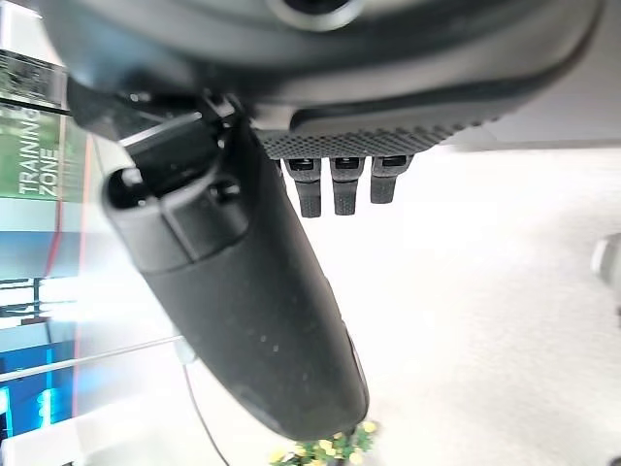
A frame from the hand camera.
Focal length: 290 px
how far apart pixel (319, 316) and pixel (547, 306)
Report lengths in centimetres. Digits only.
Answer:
54.6
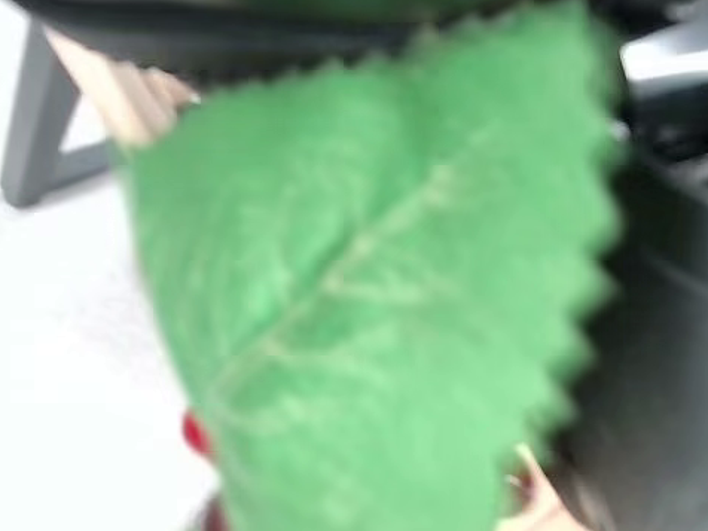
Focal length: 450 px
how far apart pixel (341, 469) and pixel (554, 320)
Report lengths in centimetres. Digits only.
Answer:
3.5
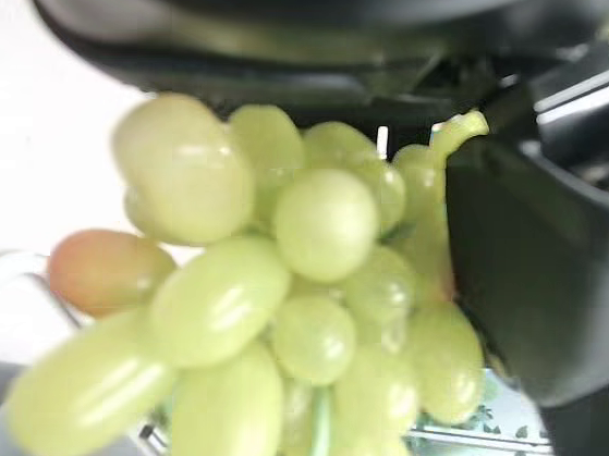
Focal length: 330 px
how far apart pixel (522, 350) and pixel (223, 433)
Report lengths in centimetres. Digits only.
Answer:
5.9
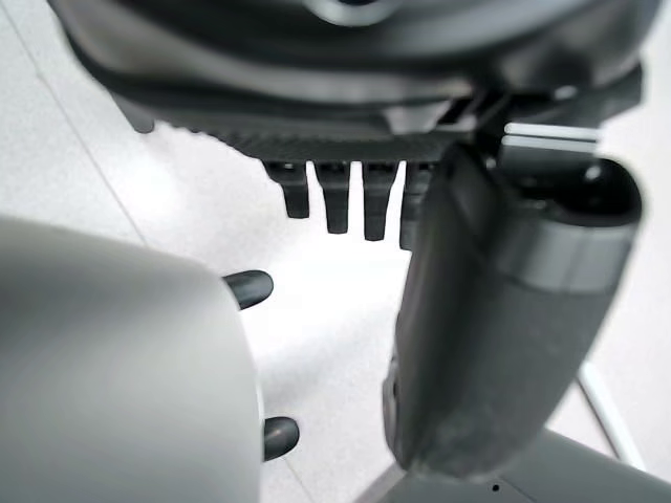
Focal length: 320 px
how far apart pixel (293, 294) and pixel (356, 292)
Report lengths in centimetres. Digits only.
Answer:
12.4
